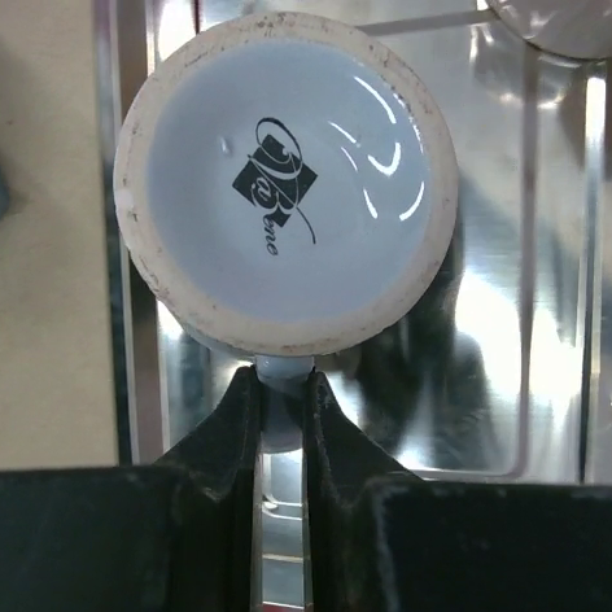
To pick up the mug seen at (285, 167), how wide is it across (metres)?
0.065 metres
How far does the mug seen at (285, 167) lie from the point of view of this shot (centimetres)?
10.0 centimetres
